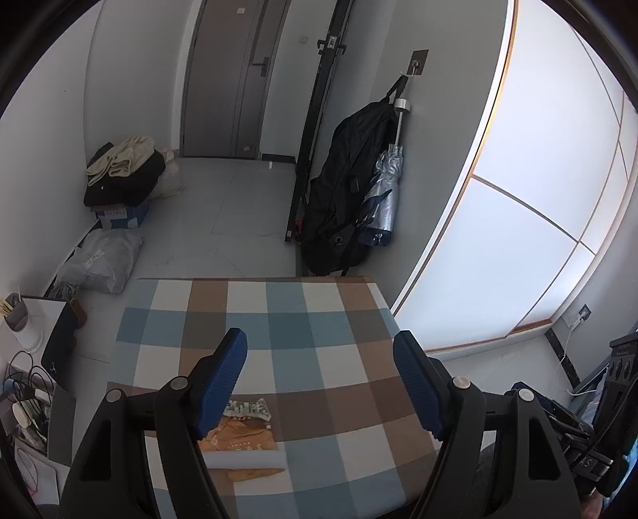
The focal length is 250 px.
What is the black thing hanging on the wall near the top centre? A backpack
What is the depth value of the orange wrapper @ column 235, row 441 (cm)? Number only. 20.9
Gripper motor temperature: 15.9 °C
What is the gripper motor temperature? 15.9 °C
How far away does the crumpled printed wrapper @ column 249, row 409 sit from the point where this was shot (cm)? Number only. 23.6
Estimate how far from the lens the spot @ column 247, row 460 is. In cm, please. Number only. 18.5
Pick the nearer of the bench @ column 319, row 319 and the folded silver umbrella @ column 385, row 192. bench
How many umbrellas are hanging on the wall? There is one umbrella.
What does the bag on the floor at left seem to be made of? It seems to be made of thin plastic.
